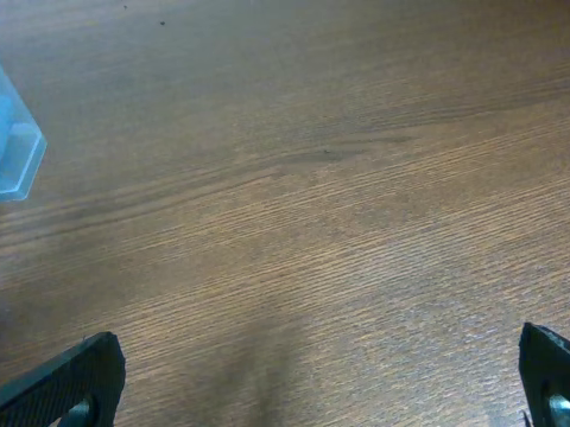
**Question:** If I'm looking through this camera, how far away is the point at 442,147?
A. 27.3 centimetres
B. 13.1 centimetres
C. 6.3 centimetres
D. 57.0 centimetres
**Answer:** A. 27.3 centimetres

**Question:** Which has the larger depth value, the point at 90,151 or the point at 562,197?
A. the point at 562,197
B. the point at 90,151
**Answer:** B. the point at 90,151

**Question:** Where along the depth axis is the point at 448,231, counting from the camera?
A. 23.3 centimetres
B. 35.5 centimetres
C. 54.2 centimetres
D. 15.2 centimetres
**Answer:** A. 23.3 centimetres

